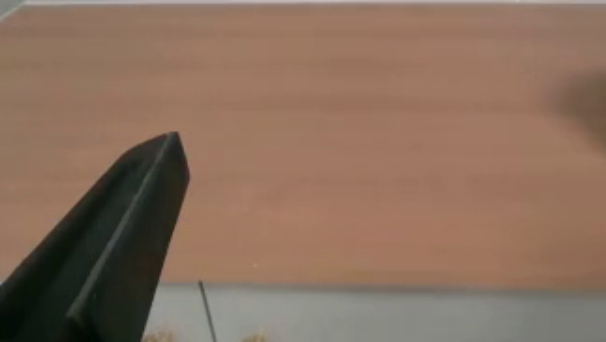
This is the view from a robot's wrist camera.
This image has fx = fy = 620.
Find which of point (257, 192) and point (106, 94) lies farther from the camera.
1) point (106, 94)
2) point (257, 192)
1)
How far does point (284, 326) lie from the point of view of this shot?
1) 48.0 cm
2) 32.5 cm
1)
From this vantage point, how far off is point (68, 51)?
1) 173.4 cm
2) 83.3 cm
2)
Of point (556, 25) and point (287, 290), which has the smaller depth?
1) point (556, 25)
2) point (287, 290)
2)
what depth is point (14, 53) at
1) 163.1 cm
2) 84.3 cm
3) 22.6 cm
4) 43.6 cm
2)
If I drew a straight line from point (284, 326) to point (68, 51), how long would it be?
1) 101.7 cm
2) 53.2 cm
2)
